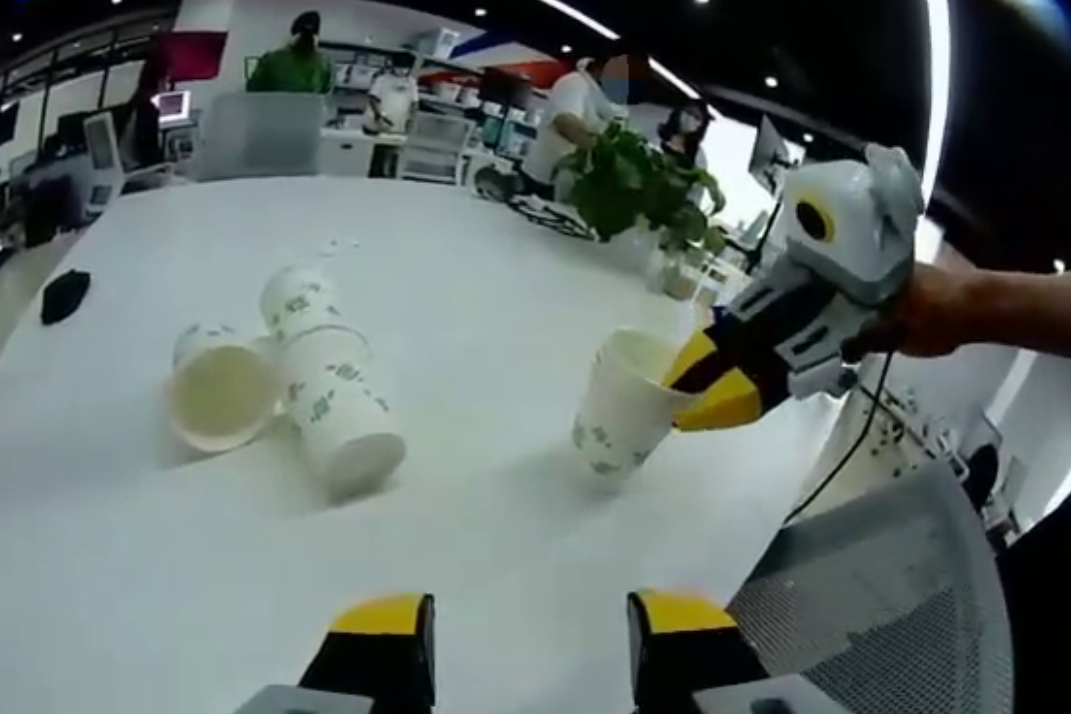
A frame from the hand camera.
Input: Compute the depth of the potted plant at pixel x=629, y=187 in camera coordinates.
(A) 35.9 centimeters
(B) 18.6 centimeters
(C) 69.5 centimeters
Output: (C) 69.5 centimeters
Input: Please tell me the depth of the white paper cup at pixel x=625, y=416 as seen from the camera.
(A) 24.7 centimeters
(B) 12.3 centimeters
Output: (A) 24.7 centimeters
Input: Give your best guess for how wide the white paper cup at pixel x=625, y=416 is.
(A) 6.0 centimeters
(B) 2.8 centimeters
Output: (A) 6.0 centimeters
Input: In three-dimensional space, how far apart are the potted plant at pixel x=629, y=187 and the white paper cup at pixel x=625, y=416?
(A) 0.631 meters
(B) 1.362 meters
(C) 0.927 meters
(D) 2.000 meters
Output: (A) 0.631 meters
